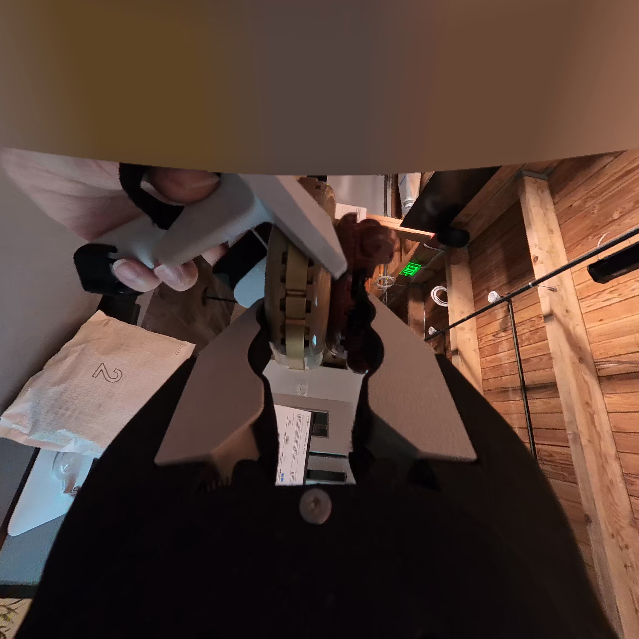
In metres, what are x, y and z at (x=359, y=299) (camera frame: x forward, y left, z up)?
(0.124, -0.019, 0.009)

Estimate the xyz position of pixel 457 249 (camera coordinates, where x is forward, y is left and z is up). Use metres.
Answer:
(3.839, -1.971, 1.008)

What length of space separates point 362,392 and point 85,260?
6.61 inches

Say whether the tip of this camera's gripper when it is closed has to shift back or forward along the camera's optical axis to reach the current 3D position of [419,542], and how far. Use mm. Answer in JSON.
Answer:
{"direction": "back", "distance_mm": 108}

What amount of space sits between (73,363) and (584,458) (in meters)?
2.731

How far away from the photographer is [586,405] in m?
1.943

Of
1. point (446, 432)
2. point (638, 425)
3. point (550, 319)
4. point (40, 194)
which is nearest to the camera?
point (446, 432)

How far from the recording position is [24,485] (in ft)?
1.478

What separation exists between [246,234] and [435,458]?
0.590ft

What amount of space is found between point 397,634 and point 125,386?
58.5 centimetres

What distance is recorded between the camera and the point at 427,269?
4.489 m

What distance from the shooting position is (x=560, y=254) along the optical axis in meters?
2.411

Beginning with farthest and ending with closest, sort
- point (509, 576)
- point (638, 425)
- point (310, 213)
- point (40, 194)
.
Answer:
point (638, 425), point (40, 194), point (310, 213), point (509, 576)

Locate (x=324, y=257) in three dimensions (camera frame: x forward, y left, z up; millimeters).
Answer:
(88, -2, 21)

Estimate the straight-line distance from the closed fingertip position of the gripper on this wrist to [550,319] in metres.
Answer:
2.777

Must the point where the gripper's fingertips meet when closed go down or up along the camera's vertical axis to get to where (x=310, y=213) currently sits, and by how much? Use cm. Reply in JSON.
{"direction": "up", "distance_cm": 2.3}

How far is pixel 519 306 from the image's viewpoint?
9.327 ft

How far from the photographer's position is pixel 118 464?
0.199 ft

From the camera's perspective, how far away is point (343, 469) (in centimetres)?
442.4

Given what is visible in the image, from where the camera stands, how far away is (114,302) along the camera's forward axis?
1.926ft

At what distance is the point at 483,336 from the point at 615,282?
1.393 metres

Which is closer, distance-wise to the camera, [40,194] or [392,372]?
[392,372]

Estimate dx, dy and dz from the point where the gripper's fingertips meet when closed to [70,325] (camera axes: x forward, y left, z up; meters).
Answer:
(0.342, 0.458, -0.025)

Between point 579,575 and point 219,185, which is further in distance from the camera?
point 219,185

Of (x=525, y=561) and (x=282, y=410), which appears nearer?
(x=525, y=561)

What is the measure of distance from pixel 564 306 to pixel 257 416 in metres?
2.968

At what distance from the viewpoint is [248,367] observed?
0.087 meters
